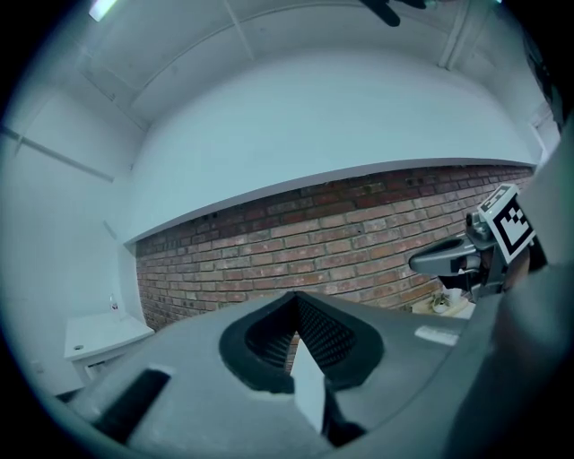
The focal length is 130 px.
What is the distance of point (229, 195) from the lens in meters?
0.555

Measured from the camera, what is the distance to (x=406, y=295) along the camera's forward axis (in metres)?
0.464

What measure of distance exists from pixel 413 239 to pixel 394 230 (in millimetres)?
108

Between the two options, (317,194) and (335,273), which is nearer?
(335,273)

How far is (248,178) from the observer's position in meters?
0.547

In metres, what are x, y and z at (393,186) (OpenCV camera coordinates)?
(0.497, -0.198, 0.552)

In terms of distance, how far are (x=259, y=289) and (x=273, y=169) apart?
0.544 meters

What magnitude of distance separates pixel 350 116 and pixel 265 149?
43.0 centimetres

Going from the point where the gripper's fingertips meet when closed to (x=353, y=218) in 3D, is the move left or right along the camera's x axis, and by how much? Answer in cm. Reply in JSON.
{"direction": "right", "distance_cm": 27.3}

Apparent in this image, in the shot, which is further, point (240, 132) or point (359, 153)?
point (240, 132)

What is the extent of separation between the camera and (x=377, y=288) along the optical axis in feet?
1.648

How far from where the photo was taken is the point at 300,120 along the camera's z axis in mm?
545

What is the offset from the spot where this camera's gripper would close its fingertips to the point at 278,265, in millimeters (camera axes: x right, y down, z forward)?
(-64, 122, 497)

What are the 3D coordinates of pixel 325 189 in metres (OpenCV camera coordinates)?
(0.162, -0.181, 0.618)

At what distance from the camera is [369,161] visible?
17.89 inches

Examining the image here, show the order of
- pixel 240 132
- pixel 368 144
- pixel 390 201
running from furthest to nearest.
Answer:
pixel 240 132
pixel 390 201
pixel 368 144

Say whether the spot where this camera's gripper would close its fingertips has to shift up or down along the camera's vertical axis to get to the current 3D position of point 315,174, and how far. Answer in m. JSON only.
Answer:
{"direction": "up", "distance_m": 0.257}

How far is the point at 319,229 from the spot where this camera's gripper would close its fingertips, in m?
0.503

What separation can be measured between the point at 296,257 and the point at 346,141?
0.549m

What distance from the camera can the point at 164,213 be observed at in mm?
648

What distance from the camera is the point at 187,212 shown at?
23.72 inches

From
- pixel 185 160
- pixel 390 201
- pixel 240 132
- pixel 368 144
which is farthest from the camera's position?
pixel 185 160

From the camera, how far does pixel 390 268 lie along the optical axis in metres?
0.503

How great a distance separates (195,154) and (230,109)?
37.5 cm

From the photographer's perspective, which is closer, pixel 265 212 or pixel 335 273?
pixel 335 273

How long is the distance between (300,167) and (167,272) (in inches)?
44.13

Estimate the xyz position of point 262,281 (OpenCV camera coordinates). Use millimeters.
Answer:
(-135, 254, 610)
